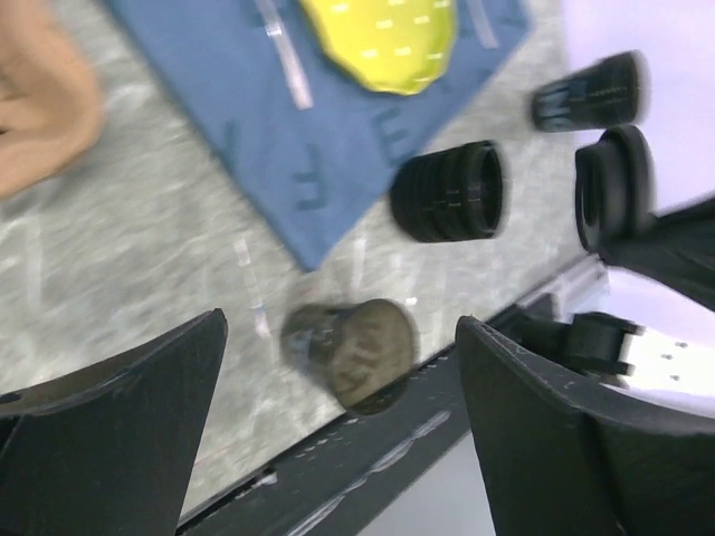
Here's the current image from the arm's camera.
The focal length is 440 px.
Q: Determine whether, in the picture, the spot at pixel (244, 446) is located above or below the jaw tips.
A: below
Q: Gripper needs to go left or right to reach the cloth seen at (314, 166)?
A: left
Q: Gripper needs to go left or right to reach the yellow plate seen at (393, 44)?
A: right
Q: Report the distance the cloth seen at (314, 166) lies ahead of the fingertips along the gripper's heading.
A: about 0.230 m
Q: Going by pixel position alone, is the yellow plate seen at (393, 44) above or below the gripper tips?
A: above
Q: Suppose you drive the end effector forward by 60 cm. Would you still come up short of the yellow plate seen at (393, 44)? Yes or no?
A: no
